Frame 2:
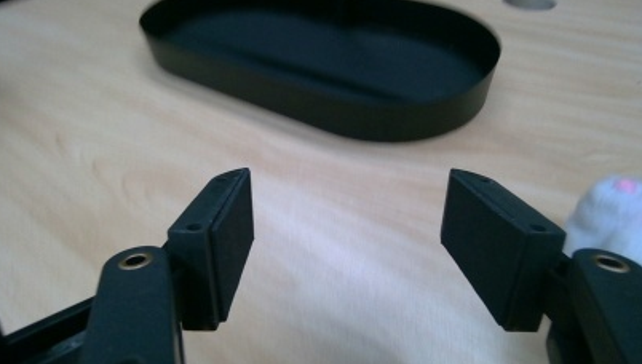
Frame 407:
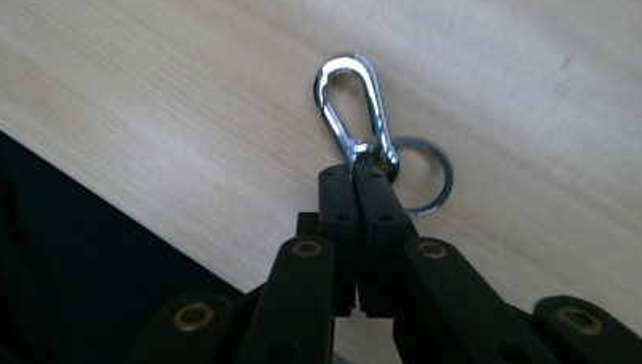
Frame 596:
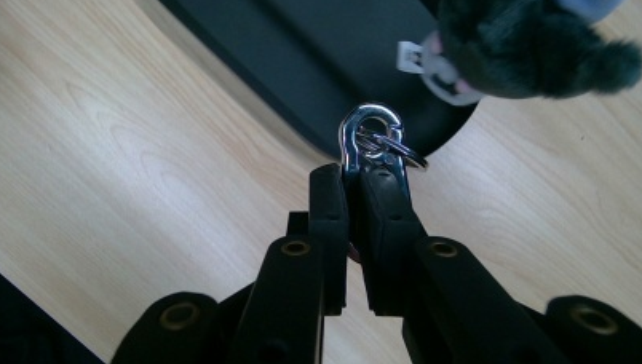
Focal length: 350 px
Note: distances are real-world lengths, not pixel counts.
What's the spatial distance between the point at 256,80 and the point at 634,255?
336 millimetres
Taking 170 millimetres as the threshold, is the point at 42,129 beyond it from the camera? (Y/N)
Y
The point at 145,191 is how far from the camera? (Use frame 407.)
137 millimetres
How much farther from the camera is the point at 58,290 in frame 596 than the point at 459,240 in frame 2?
166 millimetres
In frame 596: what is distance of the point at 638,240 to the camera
282 millimetres
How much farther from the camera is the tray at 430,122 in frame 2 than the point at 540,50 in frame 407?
81 millimetres
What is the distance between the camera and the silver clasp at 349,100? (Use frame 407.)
127 millimetres
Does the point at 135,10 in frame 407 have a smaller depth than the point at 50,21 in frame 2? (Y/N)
Y
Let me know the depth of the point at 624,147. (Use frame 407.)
116 millimetres
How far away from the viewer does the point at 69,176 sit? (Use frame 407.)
144 millimetres
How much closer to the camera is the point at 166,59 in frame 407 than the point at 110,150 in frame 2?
83 millimetres
